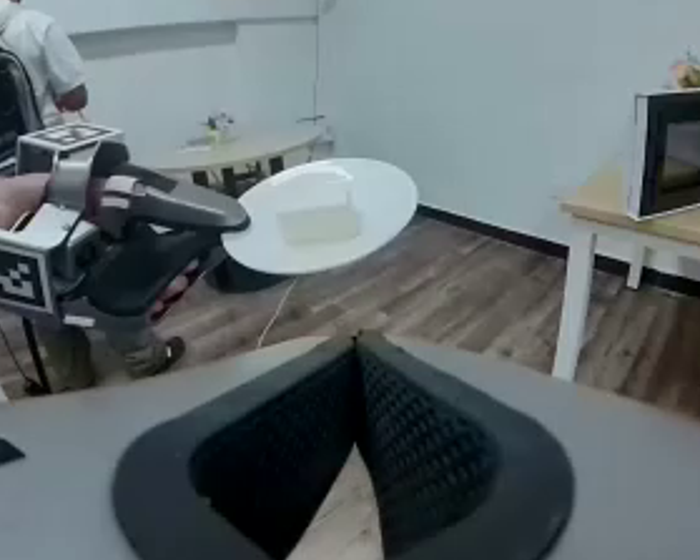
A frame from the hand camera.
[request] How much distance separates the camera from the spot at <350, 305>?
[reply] Looks like 182.9 centimeters.
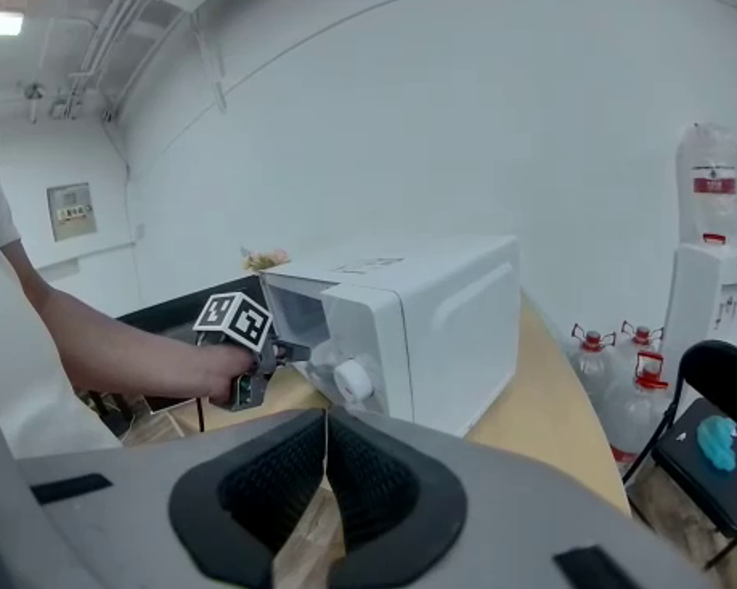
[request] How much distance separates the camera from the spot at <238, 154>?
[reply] Looks like 122.5 centimeters.
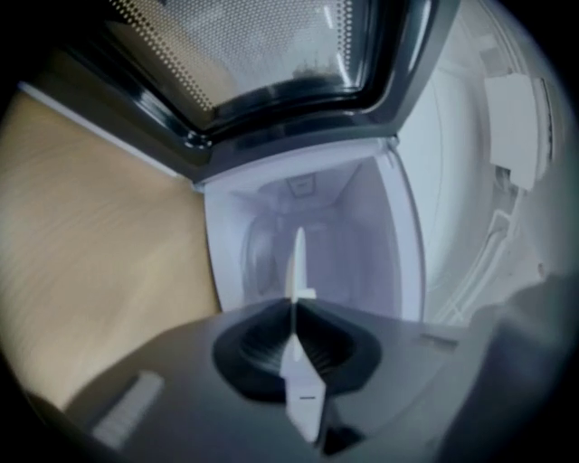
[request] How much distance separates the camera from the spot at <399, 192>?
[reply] Looks like 12.3 centimeters.
